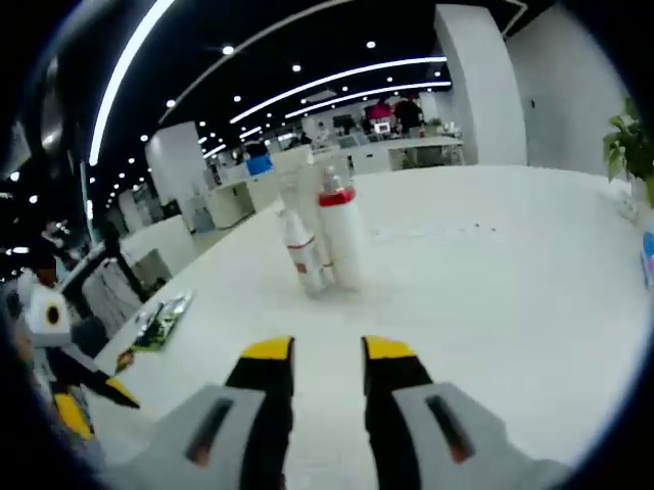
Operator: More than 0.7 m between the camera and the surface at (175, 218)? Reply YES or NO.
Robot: YES
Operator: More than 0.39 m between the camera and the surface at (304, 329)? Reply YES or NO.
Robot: NO
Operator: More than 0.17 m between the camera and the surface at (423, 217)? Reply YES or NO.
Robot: YES
